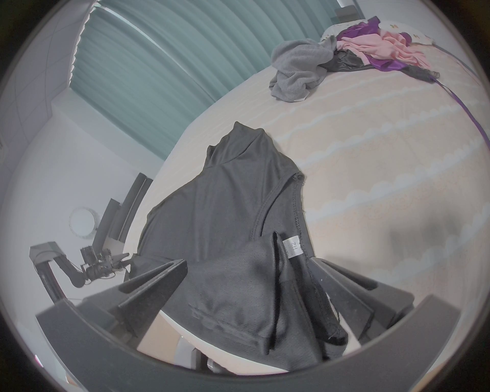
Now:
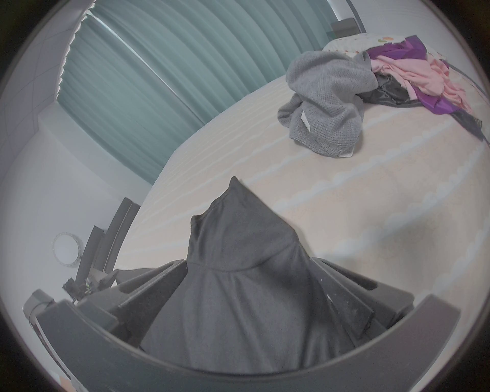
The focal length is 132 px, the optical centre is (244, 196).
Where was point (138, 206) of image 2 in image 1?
[151, 180]
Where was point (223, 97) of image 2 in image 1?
[232, 76]
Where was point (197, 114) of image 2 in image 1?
[209, 93]
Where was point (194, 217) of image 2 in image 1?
[209, 146]
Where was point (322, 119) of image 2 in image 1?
[284, 80]
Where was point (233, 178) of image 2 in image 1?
[236, 122]
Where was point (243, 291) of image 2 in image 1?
[235, 164]
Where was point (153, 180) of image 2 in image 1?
[167, 154]
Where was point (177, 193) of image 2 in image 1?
[194, 147]
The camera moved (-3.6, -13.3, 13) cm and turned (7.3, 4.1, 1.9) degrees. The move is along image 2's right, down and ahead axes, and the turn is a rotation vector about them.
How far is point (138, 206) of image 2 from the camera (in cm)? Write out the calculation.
In image 1: (151, 180)
Lens distortion: too large to triangulate
Depth ~ 185.7 cm
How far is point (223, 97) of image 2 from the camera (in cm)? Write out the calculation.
In image 1: (232, 76)
Lens distortion: too large to triangulate
Depth ~ 111.1 cm
